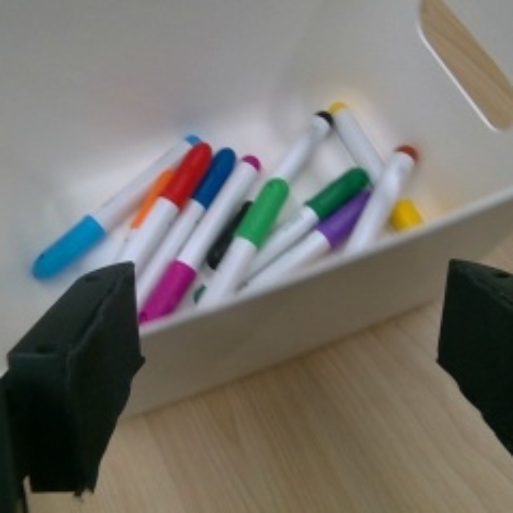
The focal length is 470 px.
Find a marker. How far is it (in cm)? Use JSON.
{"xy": [101, 221], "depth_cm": 28.8}
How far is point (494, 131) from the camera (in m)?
0.218
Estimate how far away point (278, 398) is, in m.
0.257
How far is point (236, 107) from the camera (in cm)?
31.9
